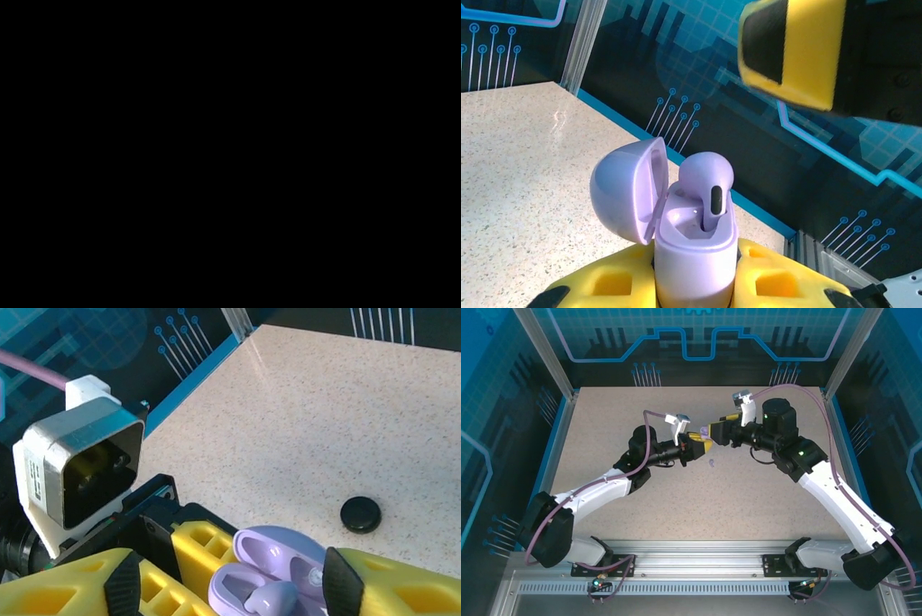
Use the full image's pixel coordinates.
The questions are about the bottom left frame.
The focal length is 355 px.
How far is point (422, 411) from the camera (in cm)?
51.4
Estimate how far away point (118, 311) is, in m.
0.718
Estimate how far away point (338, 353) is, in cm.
67.7
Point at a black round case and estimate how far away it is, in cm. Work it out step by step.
Pixel: (360, 514)
Edges: (340, 514), (381, 514)
Span in the image = 381 − 340 = 41 px
Real span ≈ 4.8 cm
Distance = focal length × real span ÷ span in the image = 355 × 4.8 ÷ 41 = 41.6 cm
